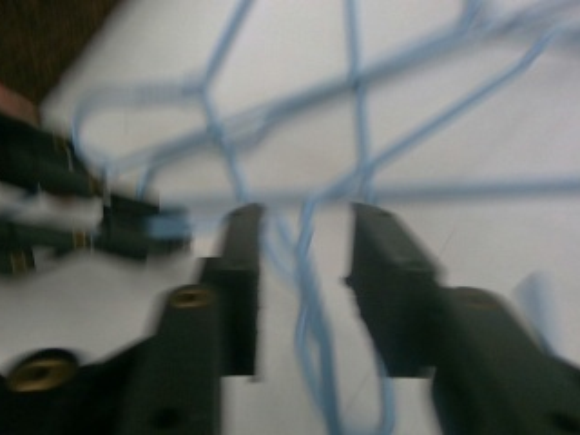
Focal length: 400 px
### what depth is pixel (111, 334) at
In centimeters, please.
Approximately 21.5 centimeters.

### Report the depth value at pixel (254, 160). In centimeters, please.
Approximately 23.4 centimeters.

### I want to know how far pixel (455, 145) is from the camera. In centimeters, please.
Approximately 21.1 centimeters.

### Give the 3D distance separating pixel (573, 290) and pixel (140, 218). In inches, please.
Approximately 7.7 inches.

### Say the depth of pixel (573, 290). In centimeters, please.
Approximately 17.7 centimeters.

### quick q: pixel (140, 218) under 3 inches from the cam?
No.

